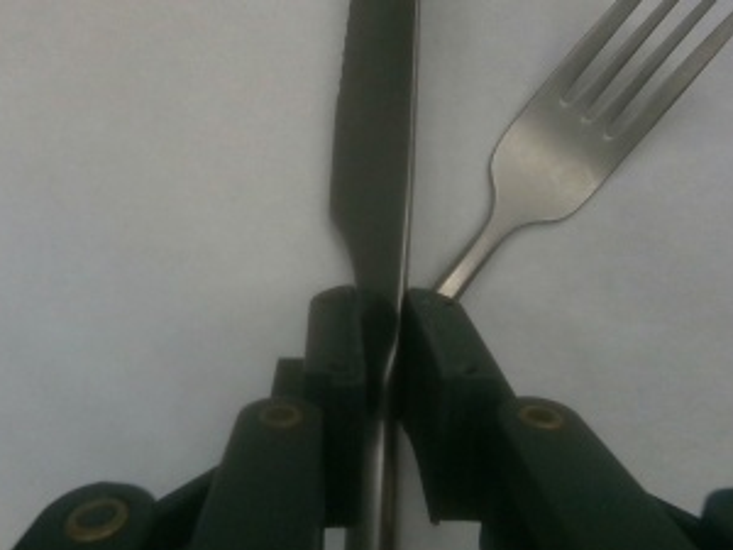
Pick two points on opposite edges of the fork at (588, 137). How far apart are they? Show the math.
Real size ≈ 2.3 cm
Edges: (537, 93), (617, 162)
Apparent size = √((617 - 537)² + (162 - 93)²) = 106 px
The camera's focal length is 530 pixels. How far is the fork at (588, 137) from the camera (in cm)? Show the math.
Distance from the camera = focal length · real size / apparent size = 530 · 2.3 / 106 = 11.5 cm
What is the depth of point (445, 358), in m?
0.074
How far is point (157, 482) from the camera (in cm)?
12.0
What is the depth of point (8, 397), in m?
0.122
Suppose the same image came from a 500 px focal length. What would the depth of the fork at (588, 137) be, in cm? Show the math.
Distance from the camera = focal length · real size / apparent size = 500 · 2.3 / 106 = 10.8 cm
